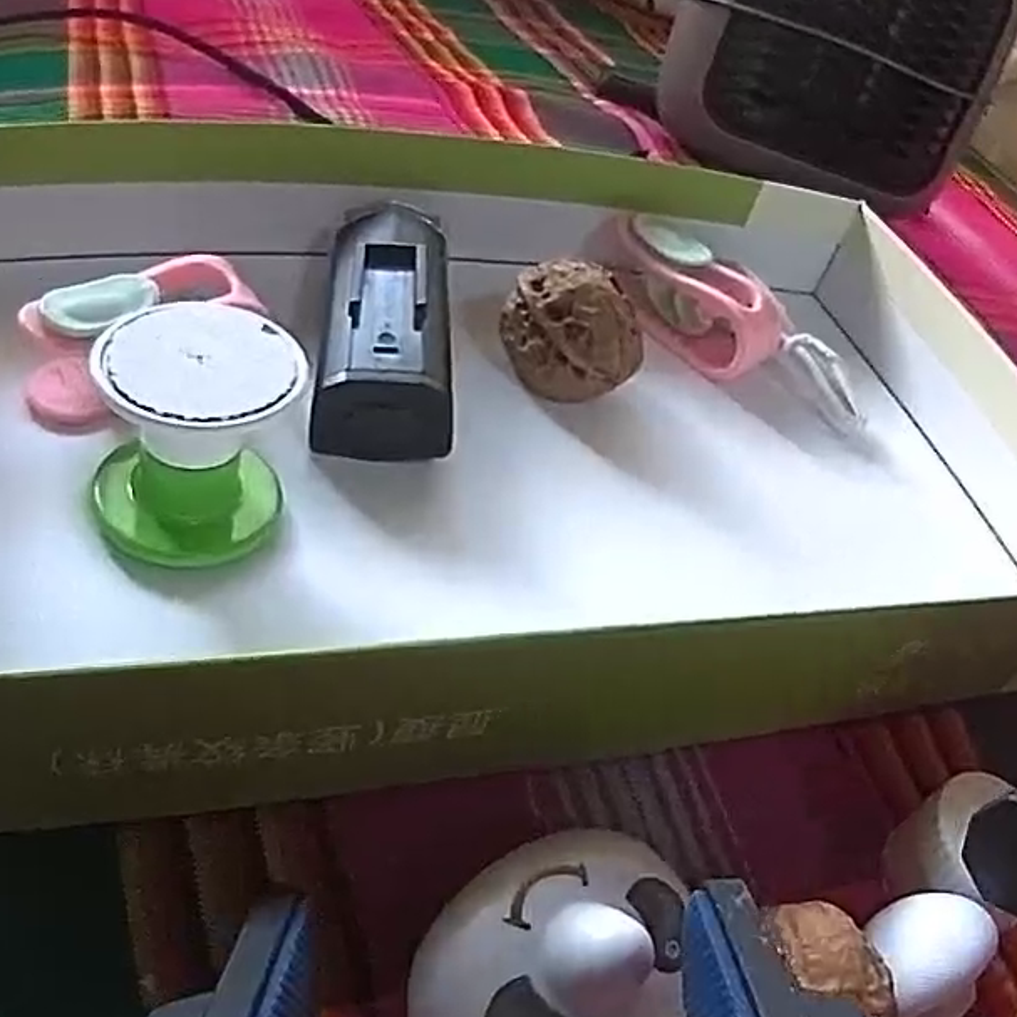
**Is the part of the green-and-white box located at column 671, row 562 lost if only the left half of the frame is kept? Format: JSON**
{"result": "yes"}

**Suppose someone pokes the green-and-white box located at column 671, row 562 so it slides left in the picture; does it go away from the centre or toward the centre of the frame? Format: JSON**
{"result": "toward the centre"}

